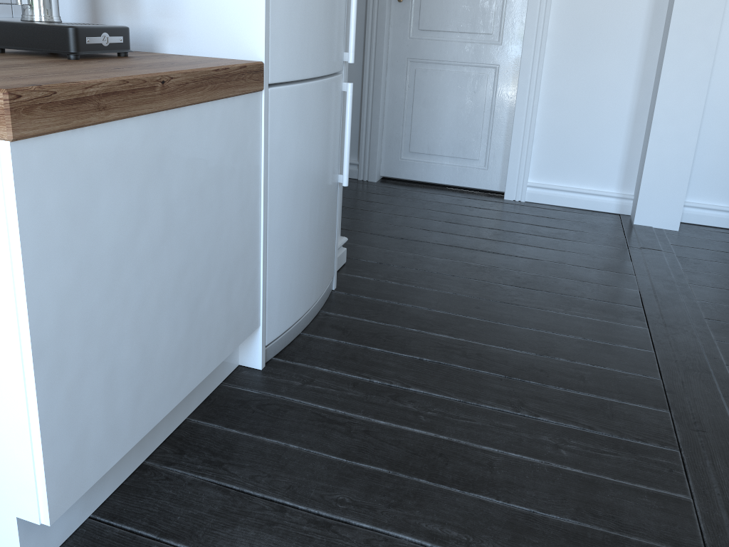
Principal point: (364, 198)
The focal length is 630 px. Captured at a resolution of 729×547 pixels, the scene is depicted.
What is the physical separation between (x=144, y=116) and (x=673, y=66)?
2823mm

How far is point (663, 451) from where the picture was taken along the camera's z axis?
5.13ft

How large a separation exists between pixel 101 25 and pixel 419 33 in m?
2.56

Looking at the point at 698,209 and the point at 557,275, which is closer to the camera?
the point at 557,275

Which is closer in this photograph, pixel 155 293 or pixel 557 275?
pixel 155 293

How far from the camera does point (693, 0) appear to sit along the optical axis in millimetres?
3035

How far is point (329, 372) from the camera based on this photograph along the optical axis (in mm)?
1830

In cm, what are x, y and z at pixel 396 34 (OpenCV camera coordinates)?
(19, -99, 377)

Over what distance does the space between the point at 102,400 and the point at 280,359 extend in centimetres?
77

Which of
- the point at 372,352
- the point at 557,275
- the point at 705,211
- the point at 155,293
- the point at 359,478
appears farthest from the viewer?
the point at 705,211

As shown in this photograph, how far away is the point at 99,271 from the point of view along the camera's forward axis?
3.59 ft

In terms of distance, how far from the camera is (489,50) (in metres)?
3.63

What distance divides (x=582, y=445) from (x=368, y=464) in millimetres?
549

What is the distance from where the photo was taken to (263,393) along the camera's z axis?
171 centimetres

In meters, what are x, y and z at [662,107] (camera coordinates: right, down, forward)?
(1.52, -0.46, 3.20)

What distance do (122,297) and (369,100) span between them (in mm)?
2823

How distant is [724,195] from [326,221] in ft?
7.98

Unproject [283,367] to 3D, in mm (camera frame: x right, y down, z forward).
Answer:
(-237, 496, 1839)

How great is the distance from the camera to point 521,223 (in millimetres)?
3291

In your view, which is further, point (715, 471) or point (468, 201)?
point (468, 201)

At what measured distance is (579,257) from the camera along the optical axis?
2.86 metres

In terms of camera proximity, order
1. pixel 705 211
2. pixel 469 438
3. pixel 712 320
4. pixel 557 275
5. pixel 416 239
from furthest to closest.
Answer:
pixel 705 211 → pixel 416 239 → pixel 557 275 → pixel 712 320 → pixel 469 438

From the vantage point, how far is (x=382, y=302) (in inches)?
90.5
